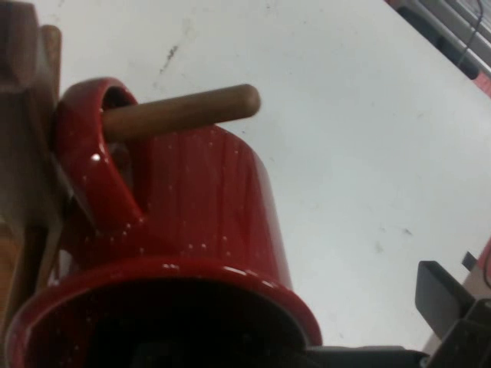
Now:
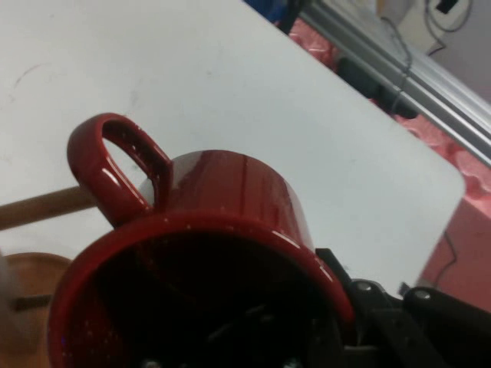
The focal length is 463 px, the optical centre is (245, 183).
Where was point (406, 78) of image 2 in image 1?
[474, 33]
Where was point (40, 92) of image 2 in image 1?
[87, 13]
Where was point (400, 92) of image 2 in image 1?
[467, 49]
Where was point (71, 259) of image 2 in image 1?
hidden
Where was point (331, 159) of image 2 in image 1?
[395, 112]
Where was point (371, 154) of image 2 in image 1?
[439, 110]
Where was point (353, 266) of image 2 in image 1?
[412, 230]
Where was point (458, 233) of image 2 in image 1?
out of view
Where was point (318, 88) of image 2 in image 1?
[386, 33]
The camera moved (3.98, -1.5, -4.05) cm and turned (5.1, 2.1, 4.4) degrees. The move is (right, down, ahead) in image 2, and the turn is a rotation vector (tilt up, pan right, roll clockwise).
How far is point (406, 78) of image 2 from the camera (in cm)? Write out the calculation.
Same point in image 1: (474, 33)
Lens distortion: small
With the camera's turn undone = (474, 33) rotated by (-5.1, -2.1, -4.4) degrees = (438, 64)
Disparity in x = 438 - 406 = 32 px
Pixels from centre = 438 - 245 = 193 px
Depth = (focal length · move right - pixels from centre · move ahead) / disparity = (463 · 3.98 - 193 · (-4.05)) / 32 = (1842.74 - (-781.65)) / 32 = 2624.39 / 32 = 82.0 cm
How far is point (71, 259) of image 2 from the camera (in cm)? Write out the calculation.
Same point in image 1: hidden, so can't triangulate
Depth by eye ≈ 44.6 cm
